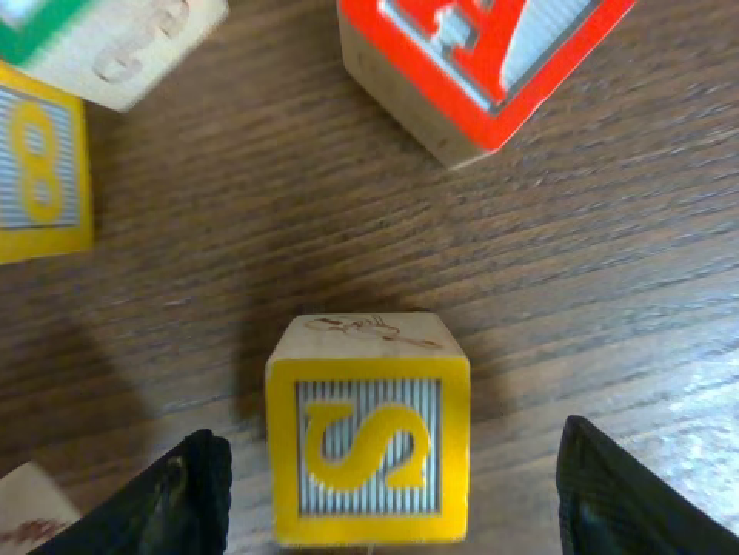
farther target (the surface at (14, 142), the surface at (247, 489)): The surface at (247, 489).
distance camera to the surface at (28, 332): 10.5 centimeters.
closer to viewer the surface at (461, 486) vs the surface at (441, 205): The surface at (461, 486).
